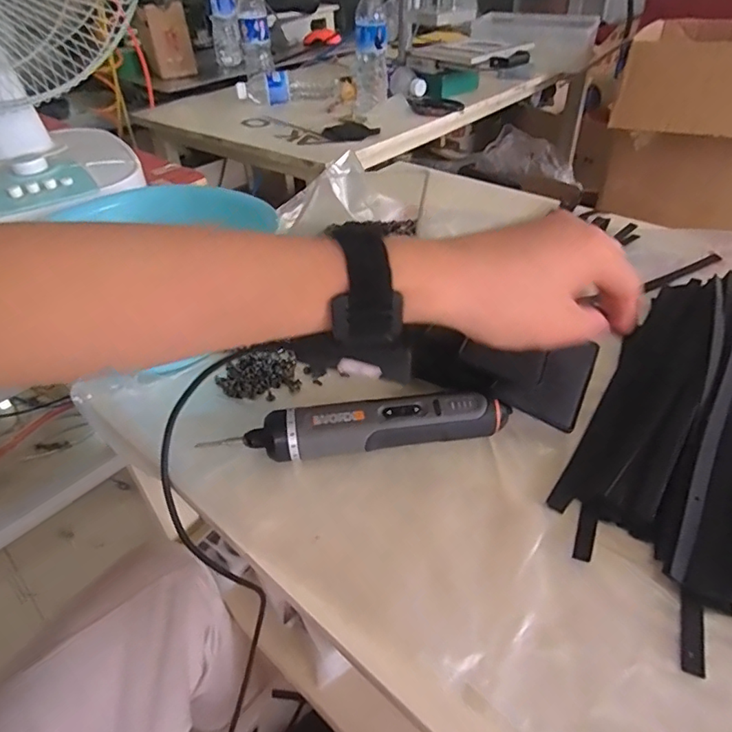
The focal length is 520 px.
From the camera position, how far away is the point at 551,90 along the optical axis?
2.009 meters

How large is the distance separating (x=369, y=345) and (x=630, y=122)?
1120 millimetres

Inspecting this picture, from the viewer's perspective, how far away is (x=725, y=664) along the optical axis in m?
0.262

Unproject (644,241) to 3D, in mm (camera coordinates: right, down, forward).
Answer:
(313, -140, 588)

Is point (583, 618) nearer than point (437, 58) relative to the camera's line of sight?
Yes

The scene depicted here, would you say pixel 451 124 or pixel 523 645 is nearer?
pixel 523 645

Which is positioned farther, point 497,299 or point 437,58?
point 437,58

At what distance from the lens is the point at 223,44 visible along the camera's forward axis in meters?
1.379

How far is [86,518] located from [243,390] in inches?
41.00

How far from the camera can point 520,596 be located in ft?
0.971

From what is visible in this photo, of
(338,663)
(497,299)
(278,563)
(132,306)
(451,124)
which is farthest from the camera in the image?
(451,124)

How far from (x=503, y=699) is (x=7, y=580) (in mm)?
1268

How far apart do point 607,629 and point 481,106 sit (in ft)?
3.555

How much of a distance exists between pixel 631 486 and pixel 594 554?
0.168 ft

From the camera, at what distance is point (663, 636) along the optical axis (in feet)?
0.898

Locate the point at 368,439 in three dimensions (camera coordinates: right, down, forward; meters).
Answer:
(0.002, 0.051, 0.362)

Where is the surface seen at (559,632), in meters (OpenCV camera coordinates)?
(0.103, 0.142, 0.280)

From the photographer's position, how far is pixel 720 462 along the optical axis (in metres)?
0.333

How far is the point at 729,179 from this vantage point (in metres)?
1.116

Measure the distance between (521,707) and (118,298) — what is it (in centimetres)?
27.4

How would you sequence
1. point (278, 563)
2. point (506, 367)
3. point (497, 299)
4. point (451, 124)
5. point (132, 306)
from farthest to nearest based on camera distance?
1. point (451, 124)
2. point (506, 367)
3. point (278, 563)
4. point (497, 299)
5. point (132, 306)

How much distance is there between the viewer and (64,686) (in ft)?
1.540

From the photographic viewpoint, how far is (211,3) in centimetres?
131.8
